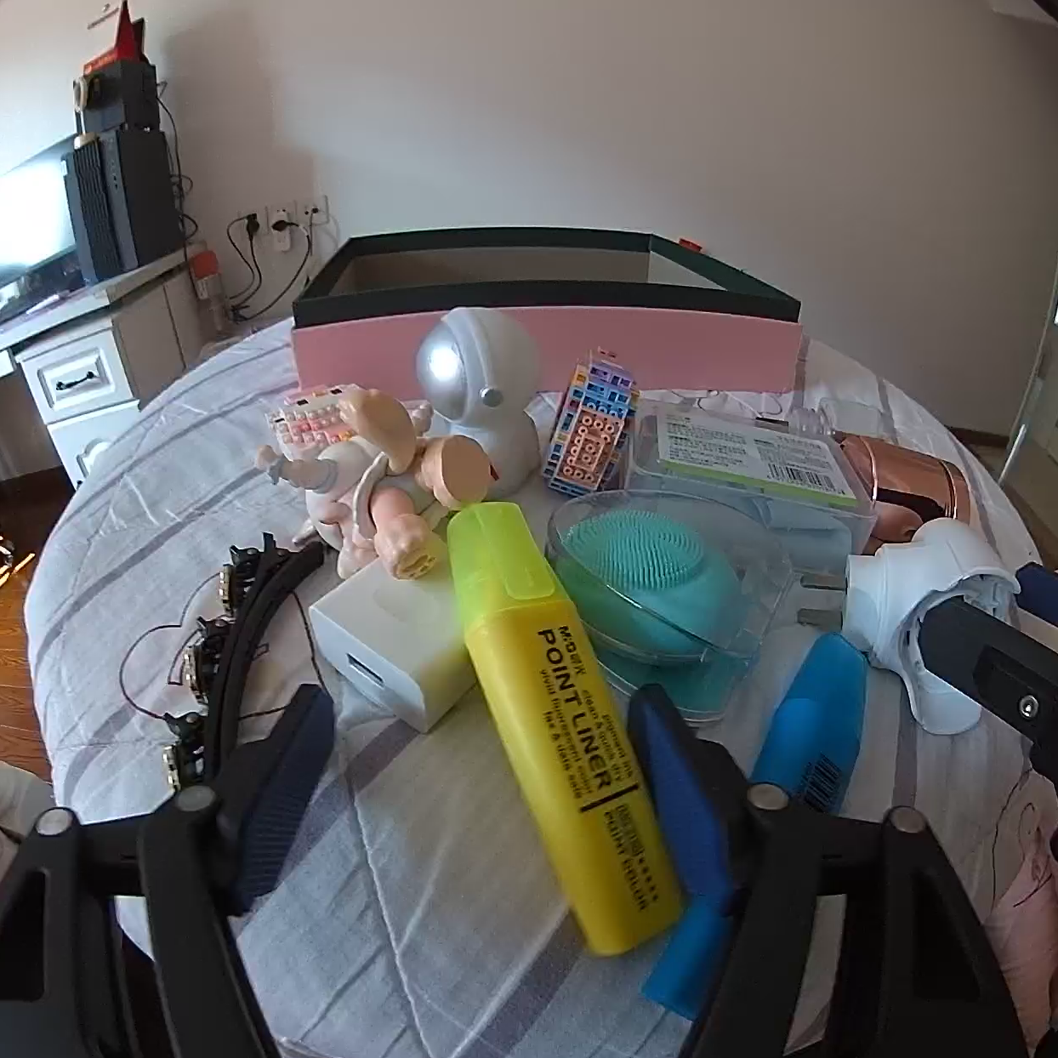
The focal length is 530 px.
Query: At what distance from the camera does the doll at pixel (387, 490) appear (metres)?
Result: 0.131
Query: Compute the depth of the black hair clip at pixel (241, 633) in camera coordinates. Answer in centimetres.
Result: 13.3
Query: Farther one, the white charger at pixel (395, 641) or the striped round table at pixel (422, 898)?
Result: white charger
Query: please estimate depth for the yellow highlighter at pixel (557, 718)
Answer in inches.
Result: 3.8
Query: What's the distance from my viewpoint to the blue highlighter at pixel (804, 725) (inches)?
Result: 3.8
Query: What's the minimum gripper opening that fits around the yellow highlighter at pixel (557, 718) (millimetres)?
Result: 24
